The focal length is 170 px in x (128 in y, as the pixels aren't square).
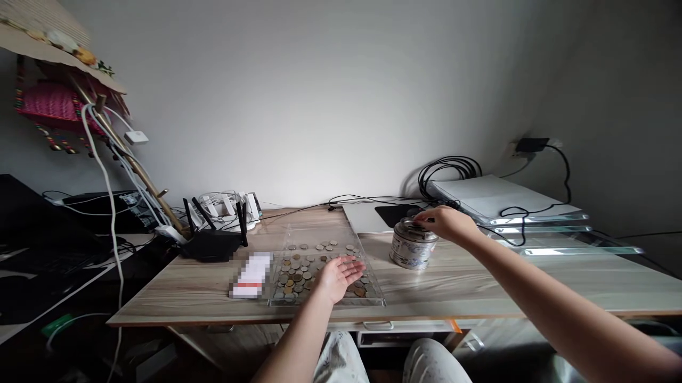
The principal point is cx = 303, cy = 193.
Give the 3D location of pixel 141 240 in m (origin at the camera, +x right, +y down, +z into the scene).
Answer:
(-0.768, 0.295, 0.810)

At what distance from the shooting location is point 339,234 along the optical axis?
618 mm

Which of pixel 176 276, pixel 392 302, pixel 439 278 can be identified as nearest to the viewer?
pixel 392 302

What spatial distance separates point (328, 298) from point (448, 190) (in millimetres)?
734

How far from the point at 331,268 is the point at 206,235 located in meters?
0.51

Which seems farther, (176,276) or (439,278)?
(176,276)

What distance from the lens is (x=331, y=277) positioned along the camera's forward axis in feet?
1.18

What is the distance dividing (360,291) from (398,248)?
16.4 cm

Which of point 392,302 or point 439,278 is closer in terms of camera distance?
point 392,302

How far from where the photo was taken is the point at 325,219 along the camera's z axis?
732mm

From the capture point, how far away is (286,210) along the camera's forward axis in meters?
0.90

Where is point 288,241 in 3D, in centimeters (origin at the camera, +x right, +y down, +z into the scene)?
(-5.3, 22.7, 61.1)

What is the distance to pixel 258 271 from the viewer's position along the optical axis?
0.50 m

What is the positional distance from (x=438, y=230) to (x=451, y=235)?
2.5cm

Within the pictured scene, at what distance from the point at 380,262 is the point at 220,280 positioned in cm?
45.4

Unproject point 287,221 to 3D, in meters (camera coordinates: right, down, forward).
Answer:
(-0.069, 0.164, 0.759)

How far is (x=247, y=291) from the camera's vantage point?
417mm

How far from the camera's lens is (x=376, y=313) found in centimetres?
35.0

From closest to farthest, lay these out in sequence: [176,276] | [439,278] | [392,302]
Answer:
[392,302]
[439,278]
[176,276]

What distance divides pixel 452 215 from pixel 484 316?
0.28m

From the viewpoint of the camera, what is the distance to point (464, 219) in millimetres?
322

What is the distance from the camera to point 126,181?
791 mm
